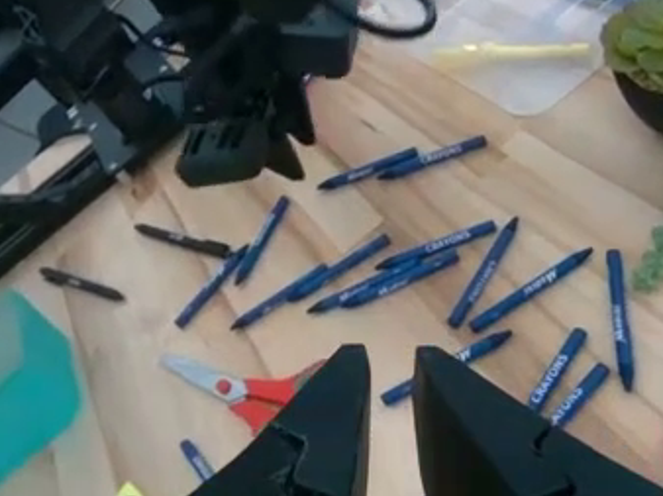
From the fingertips, how far forward (along the gripper axis) is the plant at <658, 34>? Answer: around 0.289 m
Would the hand remain short of the slim blue pen at <469, 146> following a 0.6 m forward move along its axis? True or false? Answer: false
Could you tell me how far to the left or right the slim blue pen at <469, 146> is from the fingers? Answer: right 0.090 m
Looking at the image, how far left or right of the fingertips is the plant at <658, 34>? Answer: right 0.174 m
